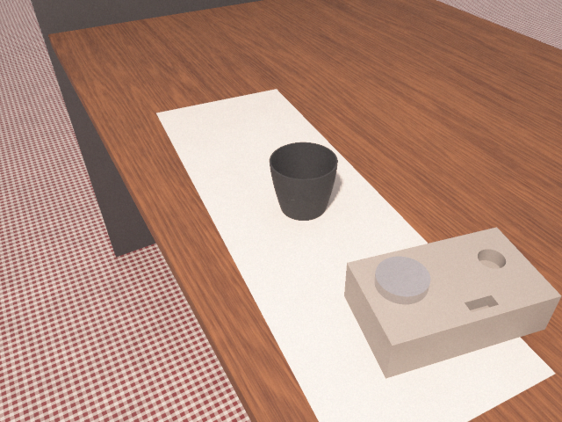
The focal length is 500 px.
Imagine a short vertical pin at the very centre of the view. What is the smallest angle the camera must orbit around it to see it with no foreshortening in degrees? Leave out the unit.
39
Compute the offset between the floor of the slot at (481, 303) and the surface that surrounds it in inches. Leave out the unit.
0.6
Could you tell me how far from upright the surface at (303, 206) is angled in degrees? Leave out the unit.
11
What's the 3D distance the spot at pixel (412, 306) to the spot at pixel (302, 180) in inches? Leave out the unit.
7.5
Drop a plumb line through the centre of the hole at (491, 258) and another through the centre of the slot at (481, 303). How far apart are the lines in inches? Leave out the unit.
2.4
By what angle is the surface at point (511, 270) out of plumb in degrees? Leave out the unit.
90
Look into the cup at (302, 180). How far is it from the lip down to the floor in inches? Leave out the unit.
2.5
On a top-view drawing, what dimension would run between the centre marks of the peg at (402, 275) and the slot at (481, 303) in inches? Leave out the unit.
2.9
